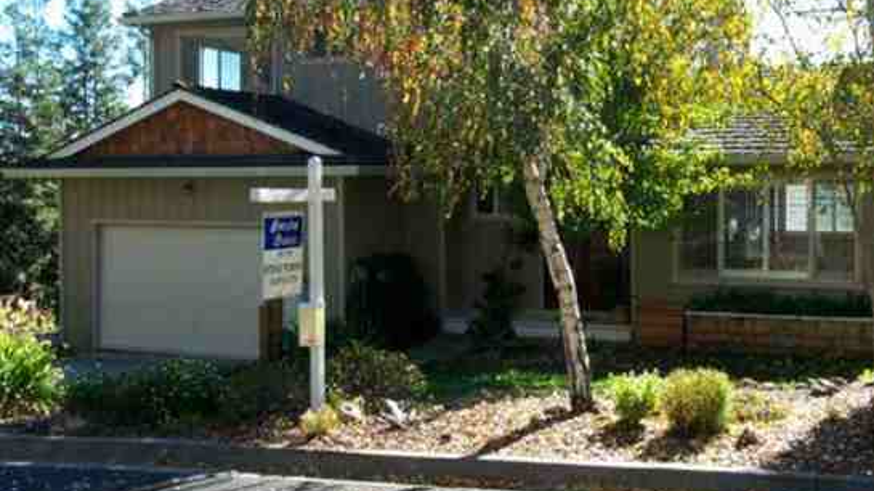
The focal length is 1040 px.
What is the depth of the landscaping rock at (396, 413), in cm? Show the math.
Endpoints: (382, 400), (408, 425)
True size ≈ 32.8 cm
Size in the image = √((408 - 382)² + (425 - 400)²) = 36 px
Depth = focal length × true size / size in the image = 1040 × 32.8 / 36 = 947.6 cm
